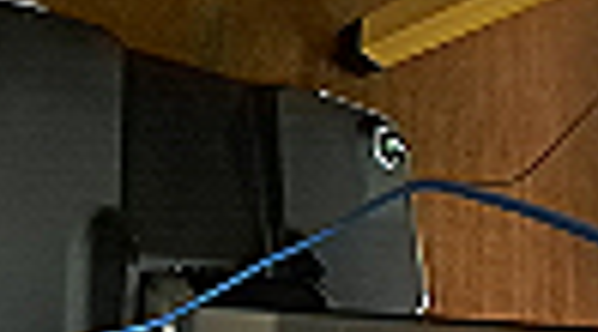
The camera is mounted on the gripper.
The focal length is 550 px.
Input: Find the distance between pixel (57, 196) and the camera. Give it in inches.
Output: 17.6 inches
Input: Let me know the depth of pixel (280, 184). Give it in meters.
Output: 0.617 meters
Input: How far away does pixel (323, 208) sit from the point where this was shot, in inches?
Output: 25.5 inches
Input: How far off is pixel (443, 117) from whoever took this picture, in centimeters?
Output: 135.3 centimeters
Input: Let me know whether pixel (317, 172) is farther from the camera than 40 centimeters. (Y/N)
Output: Y
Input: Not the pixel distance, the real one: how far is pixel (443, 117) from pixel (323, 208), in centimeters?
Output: 79.1 centimeters
